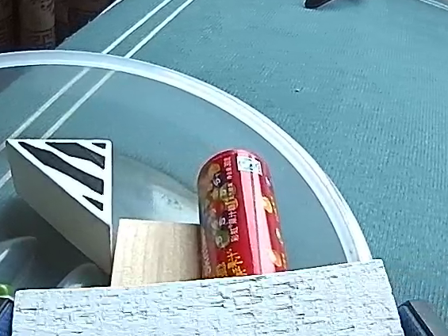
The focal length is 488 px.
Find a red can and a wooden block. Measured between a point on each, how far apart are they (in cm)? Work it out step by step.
Red can: pixel (241, 215), depth ≈ 15.4 cm
Wooden block: pixel (153, 255), depth ≈ 16.3 cm
Difference across the image ≈ 3.2 cm
Depth difference = 16.3 - 15.4 = 0.9 cm
Straight-line distance = √(difference across the image² + depth difference²) = √(3.2² + 0.9²) = 3.3 cm
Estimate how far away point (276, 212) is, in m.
0.164
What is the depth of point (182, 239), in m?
0.169
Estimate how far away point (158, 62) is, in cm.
28.6
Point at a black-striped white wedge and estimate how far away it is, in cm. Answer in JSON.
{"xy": [66, 188], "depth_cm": 15.9}
